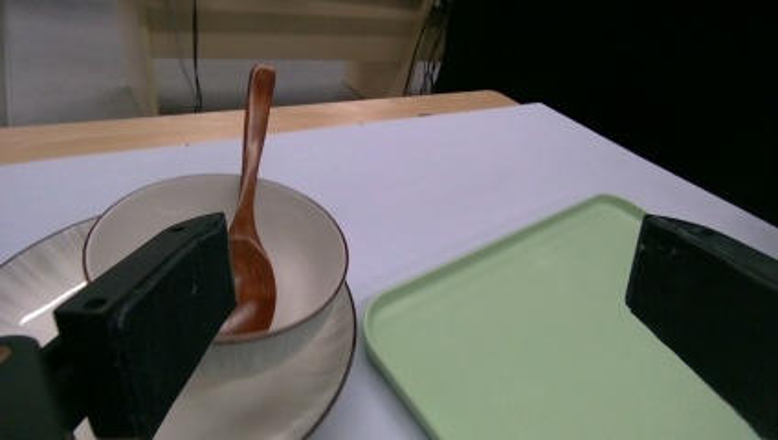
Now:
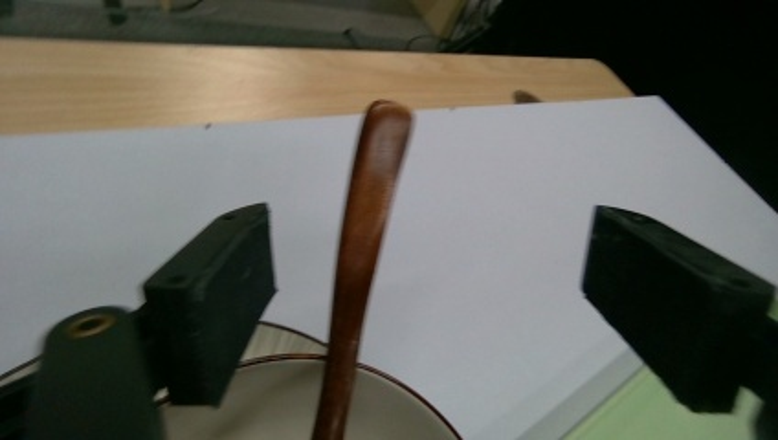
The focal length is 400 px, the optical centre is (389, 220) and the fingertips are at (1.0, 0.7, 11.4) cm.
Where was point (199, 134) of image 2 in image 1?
[182, 149]
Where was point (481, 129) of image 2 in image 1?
[386, 131]
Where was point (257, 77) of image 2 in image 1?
[221, 126]
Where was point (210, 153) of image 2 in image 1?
[189, 157]
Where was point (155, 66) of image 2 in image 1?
[152, 127]
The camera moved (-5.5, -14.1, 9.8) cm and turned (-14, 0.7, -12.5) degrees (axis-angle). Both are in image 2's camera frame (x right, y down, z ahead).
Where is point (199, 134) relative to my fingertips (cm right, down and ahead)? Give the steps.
Match in image 1: (182, 149)
Lens distortion: small
Corrected for the turn = (182, 149) rotated by (14, -0.7, 12.5) degrees = (190, -9)
Shift in y = -9 - 134 = -143 px
Pixels from centre = -9 - 220 = -229 px
Depth = (focal length × move down - pixels from centre × move ahead) / shift = (400 × (-14.1) - (-229) × 9.8) / (-143) = (-5640 - (-2244.2)) / (-143) = -3395.8 / (-143) = 23.7 cm
Right of the camera = (x - centre x) × depth / focal length = (199 - 389) × 23.7 / 400 = -11.3 cm
Down from the camera = (y - centre y) × depth / focal length = (134 - 220) × 23.7 / 400 = -5.1 cm
From the fingertips = (right, down, depth) - fingertips = (-11.3, -5.1, 23.7) - (1.0, 0.7, 11.4) = (-12.3, -5.8, 12.3) cm
Is that point where the fingertips would close? no
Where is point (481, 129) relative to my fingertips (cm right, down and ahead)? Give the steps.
Match in image 1: (386, 131)
Lens distortion: small
Corrected for the turn = (386, 131) rotated by (14, -0.7, 12.5) degrees = (413, 22)
Shift in y = 22 - 129 = -107 px
Pixels from centre = 22 - 220 = -198 px
Depth = (focal length × move down - pixels from centre × move ahead) / shift = (400 × (-14.1) - (-198) × 9.8) / (-107) = (-5640 - (-1940.4)) / (-107) = -3699.6 / (-107) = 34.6 cm
Right of the camera = (x - centre x) × depth / focal length = (481 - 389) × 34.6 / 400 = 8.0 cm
Down from the camera = (y - centre y) × depth / focal length = (129 - 220) × 34.6 / 400 = -7.9 cm
From the fingertips = (right, down, depth) - fingertips = (8.0, -7.9, 34.6) - (1.0, 0.7, 11.4) = (7.0, -8.6, 23.2) cm
Is that point where the fingertips would close? no
